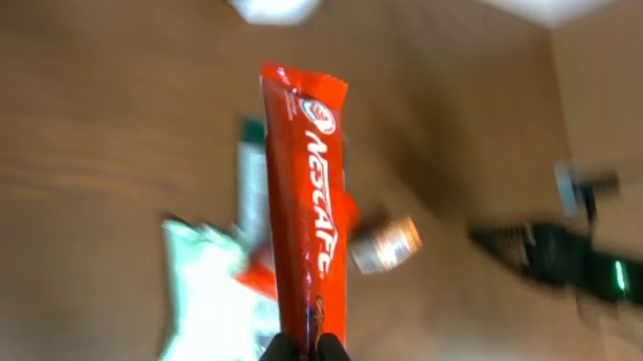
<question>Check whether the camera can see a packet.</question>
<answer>yes</answer>
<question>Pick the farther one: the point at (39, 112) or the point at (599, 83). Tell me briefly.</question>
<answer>I think the point at (599, 83).</answer>
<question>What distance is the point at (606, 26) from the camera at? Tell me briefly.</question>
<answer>Roughly 975mm from the viewpoint.</answer>
